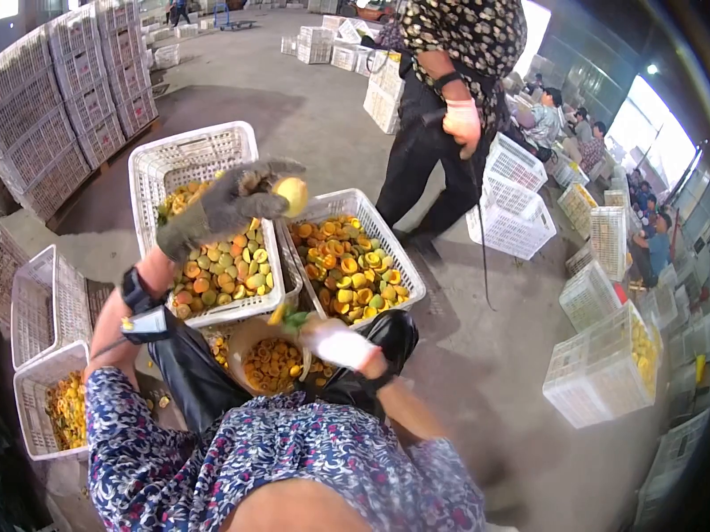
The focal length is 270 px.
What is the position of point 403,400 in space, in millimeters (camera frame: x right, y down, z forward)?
(84, 218, 401)

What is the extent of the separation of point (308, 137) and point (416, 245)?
1.059 meters

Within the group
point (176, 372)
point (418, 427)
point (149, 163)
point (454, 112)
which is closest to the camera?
point (418, 427)

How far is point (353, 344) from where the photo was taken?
0.426 m

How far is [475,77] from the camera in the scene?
1.812 feet

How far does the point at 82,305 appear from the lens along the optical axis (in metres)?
0.791

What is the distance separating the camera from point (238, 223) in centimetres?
26.1

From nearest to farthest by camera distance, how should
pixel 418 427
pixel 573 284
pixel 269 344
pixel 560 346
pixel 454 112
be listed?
pixel 418 427 < pixel 454 112 < pixel 269 344 < pixel 560 346 < pixel 573 284

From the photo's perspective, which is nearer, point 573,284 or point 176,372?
point 176,372

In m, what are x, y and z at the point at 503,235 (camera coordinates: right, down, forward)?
(0.930, -0.184, 1.510)

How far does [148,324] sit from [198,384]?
352mm

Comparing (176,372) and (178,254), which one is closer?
(178,254)

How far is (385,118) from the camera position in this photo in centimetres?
203.6

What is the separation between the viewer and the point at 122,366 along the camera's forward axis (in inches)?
9.17

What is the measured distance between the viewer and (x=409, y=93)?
664 millimetres

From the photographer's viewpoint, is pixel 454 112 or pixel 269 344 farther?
pixel 269 344

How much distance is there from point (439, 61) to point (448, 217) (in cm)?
82.5

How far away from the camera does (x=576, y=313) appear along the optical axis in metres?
1.415

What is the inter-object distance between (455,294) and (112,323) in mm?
1358

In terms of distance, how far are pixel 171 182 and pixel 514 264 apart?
195.7cm

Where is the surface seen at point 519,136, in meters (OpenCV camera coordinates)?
(1.659, -1.241, 2.085)

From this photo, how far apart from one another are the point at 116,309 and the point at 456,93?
731 millimetres

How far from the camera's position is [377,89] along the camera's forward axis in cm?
193.6
